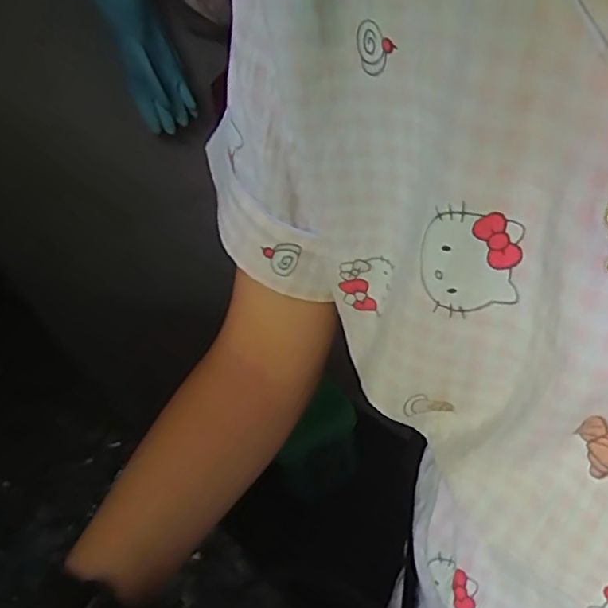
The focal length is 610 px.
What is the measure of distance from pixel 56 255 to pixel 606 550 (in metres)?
1.163

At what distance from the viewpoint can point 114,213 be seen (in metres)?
1.284

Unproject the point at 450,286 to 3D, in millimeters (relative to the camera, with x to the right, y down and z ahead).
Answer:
(55, -6, 222)

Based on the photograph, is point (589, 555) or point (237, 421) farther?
point (237, 421)

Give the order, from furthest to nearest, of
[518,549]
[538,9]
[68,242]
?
[68,242], [518,549], [538,9]

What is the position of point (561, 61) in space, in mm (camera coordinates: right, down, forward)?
(75, -71, 168)

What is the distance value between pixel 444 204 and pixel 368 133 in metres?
0.063

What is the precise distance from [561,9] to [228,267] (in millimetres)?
1334

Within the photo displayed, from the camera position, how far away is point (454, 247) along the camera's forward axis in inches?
8.40

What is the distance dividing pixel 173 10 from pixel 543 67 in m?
1.198

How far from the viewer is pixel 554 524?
0.233 meters

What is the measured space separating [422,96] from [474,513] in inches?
7.08

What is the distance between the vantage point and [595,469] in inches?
8.54

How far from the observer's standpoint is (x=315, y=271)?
1.034 feet

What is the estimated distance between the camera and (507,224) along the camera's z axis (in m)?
0.201

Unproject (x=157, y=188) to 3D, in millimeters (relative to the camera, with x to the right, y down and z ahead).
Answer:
(-310, -249, 1338)

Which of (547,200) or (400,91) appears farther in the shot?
(400,91)

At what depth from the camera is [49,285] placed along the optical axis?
1194mm

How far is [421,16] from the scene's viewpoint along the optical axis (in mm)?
208

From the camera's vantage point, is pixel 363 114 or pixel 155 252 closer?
pixel 363 114

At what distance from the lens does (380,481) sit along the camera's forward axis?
1.754ft

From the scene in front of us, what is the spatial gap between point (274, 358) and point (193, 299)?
114.1 centimetres

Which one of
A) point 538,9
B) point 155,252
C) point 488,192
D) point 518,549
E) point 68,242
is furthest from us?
point 155,252
